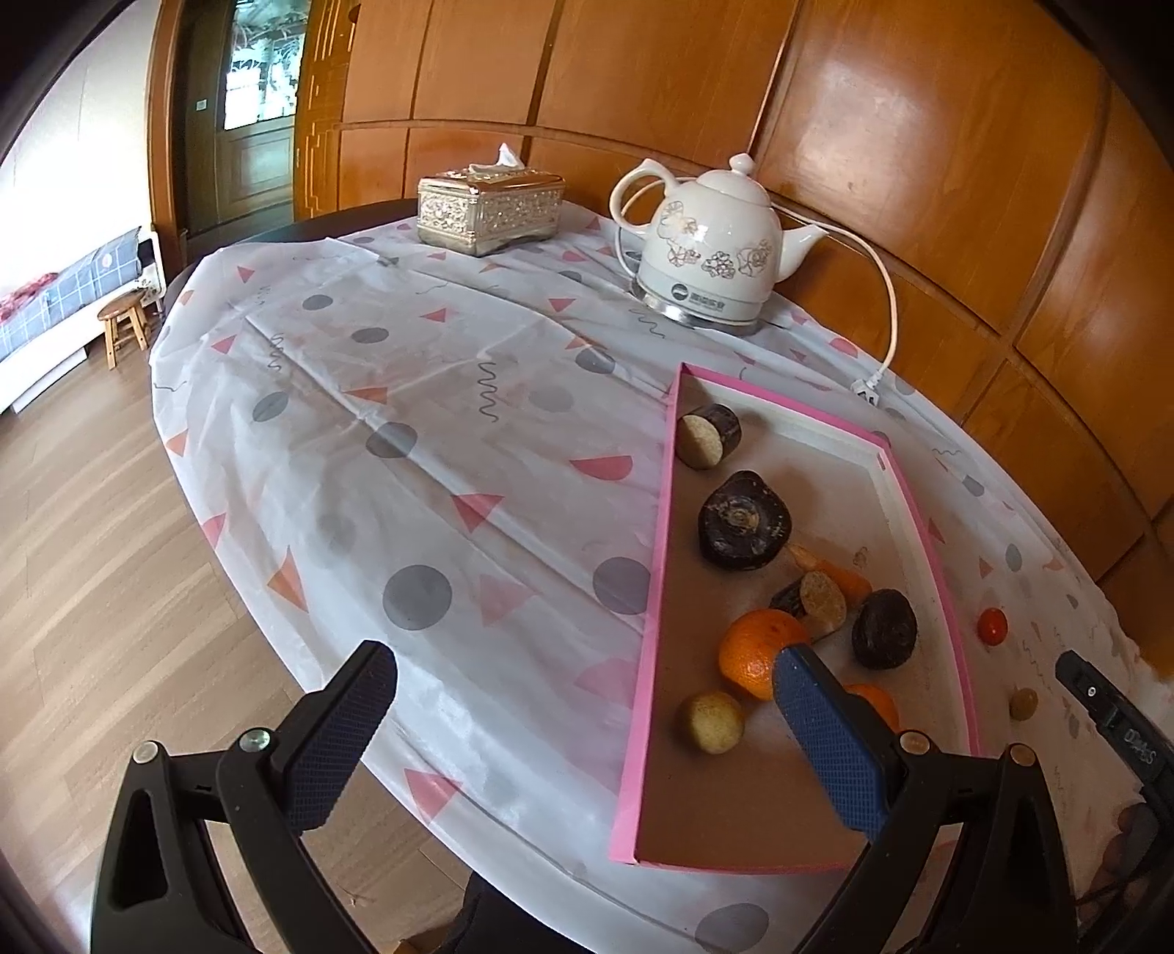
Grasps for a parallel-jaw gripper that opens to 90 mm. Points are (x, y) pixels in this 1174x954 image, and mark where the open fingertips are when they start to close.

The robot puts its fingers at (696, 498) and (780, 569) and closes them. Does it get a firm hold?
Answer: Yes

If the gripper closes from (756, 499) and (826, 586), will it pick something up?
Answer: No

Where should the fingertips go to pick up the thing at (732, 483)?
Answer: [[680, 520], [787, 551]]

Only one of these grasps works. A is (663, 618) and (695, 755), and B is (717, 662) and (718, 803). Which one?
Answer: B

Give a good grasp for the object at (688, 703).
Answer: [[696, 778], [701, 681]]

